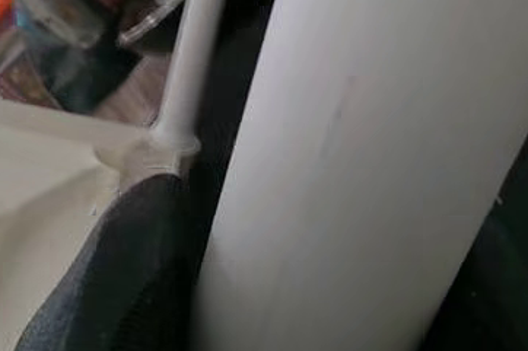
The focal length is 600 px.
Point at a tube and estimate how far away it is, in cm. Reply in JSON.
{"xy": [397, 130], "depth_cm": 5.9}
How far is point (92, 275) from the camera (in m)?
0.066
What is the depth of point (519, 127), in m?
0.063
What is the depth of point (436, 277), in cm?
6.7
